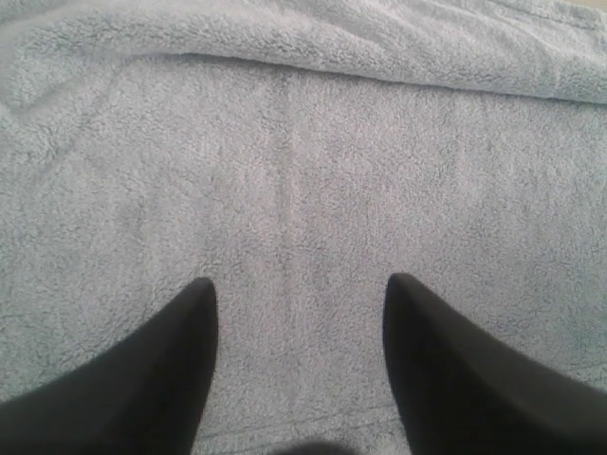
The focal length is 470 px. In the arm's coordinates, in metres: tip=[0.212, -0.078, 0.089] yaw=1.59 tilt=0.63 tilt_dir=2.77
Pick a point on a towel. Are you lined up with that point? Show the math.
Towel: pixel (294, 152)
Spot straight below the gripper: (249, 321)
Offset right in the picture ≈ 0.021 m
Offset up in the picture ≈ 0.083 m
Picture right, in the arm's axes = (cos(yaw), sin(yaw)) = (cos(1.59), sin(1.59)) = (-0.019, 1.000)
Picture up, in the arm's axes = (-sin(yaw), cos(yaw)) = (-1.000, -0.019)
Move = offset right × picture right + offset up × picture up = 0.021 × (-0.019, 1.000) + 0.083 × (-1.000, -0.019) = (-0.083, 0.019) m
Goal = tip + move = (0.212, -0.078) + (-0.083, 0.019) = (0.129, -0.059) m
Length of the move = √((-0.083)² + 0.019²) = 0.085 m
Lined up (within 0.02 m)? 0.085 ≥ 0.02, so no
